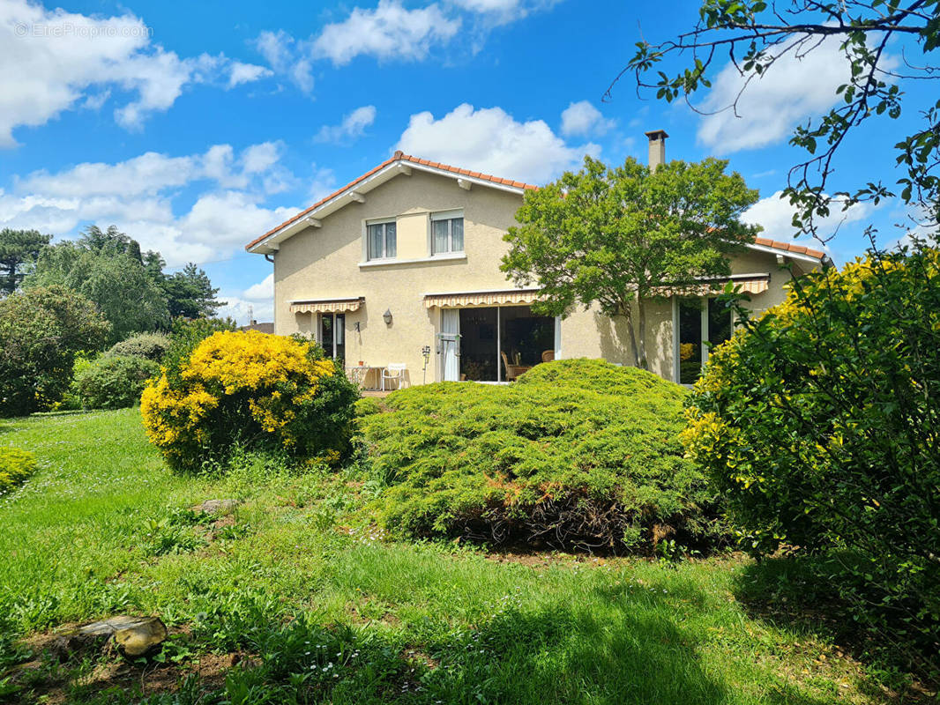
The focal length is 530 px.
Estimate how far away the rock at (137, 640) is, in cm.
361.3
